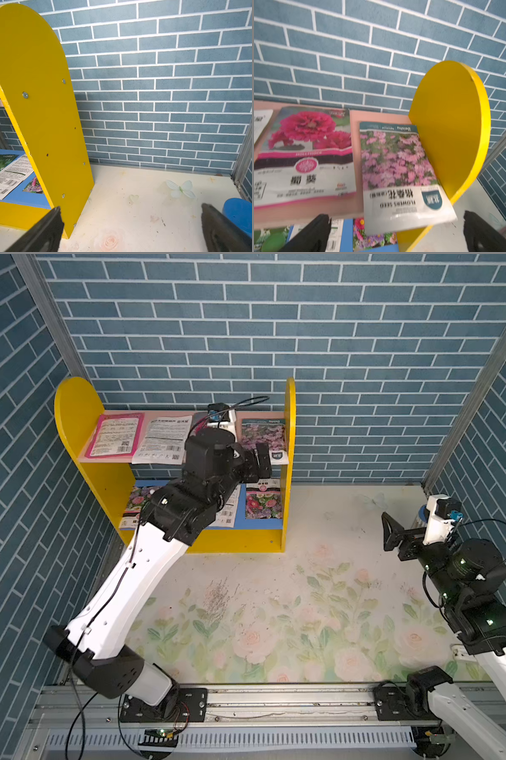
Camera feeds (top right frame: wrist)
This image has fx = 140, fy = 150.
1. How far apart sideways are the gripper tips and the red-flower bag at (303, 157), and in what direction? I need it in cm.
left: 12.3
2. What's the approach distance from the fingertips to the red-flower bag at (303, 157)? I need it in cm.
9.3
